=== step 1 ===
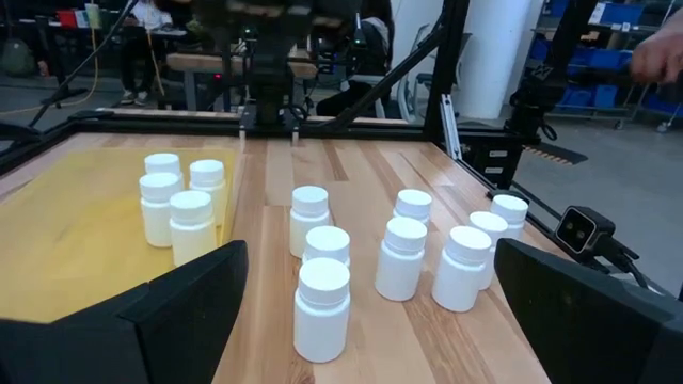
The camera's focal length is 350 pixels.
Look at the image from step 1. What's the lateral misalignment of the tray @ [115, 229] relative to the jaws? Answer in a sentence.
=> Measured left/right from the fingertips, the tray @ [115, 229] sits 10.4 inches left.
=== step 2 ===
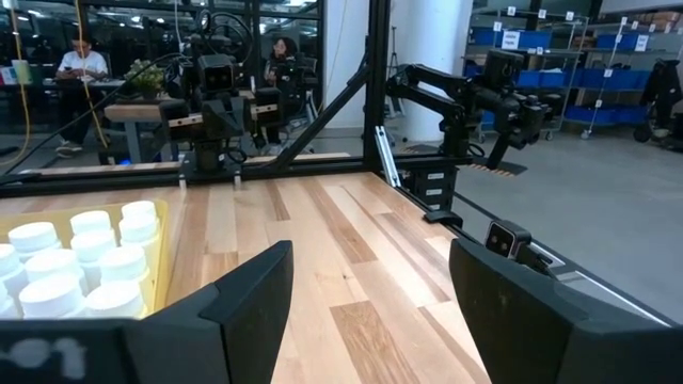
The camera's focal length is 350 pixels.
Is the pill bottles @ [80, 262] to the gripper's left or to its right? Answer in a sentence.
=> From the hand's current position, the pill bottles @ [80, 262] are to the left.
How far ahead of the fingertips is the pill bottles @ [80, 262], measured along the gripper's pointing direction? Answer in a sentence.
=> The gripper's remaining advance to be level with the pill bottles @ [80, 262] is 7.3 inches.
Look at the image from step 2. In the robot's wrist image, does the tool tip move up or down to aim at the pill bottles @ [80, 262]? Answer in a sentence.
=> Judging by the wrist camera, the tool tip reaches alignment with the pill bottles @ [80, 262] by moving down.
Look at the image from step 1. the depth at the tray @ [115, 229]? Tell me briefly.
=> From the lens, the tray @ [115, 229] is about 15.0 inches away.
